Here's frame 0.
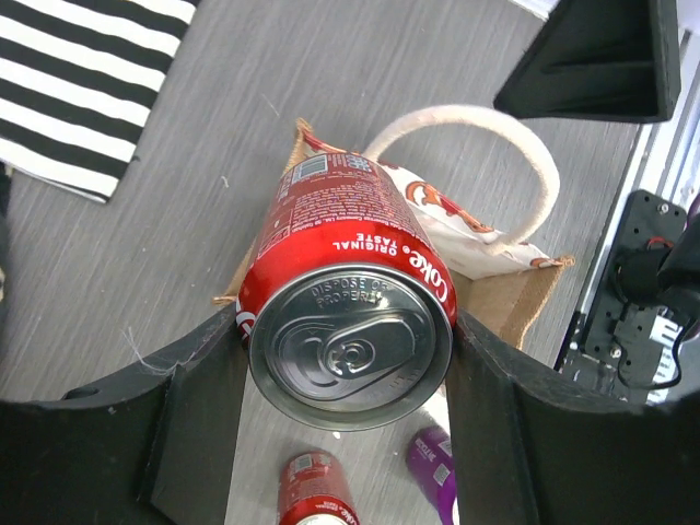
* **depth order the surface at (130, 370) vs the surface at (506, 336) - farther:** surface at (506, 336)
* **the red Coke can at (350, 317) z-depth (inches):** 4
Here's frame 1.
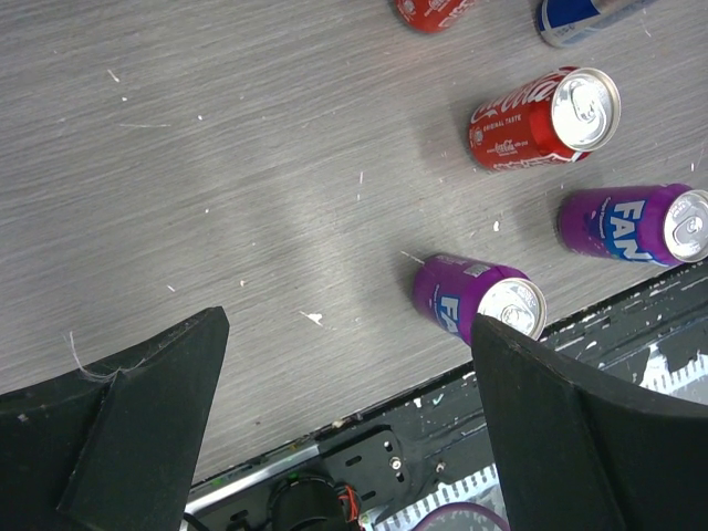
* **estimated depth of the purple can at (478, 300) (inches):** 11
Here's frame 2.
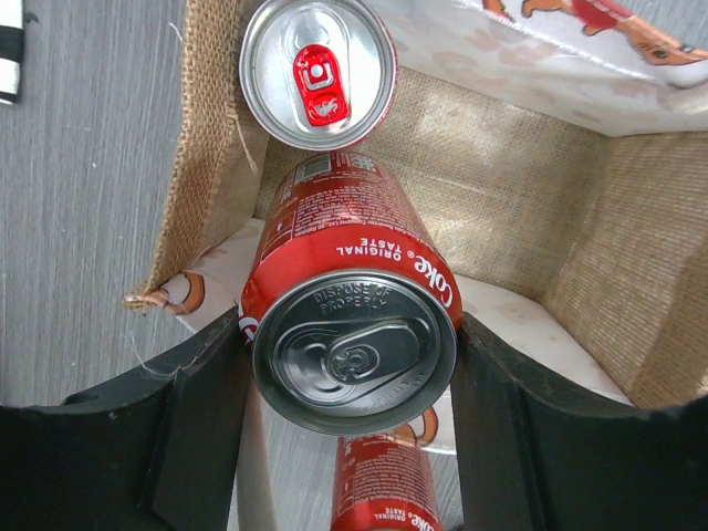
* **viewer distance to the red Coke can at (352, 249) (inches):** 4
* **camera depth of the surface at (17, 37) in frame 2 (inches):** 10
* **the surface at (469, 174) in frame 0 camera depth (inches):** 18
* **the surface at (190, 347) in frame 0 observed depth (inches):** 4
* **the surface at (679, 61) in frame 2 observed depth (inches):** 5
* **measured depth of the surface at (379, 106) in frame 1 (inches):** 15
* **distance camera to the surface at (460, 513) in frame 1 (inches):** 17
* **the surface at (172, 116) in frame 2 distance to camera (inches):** 11
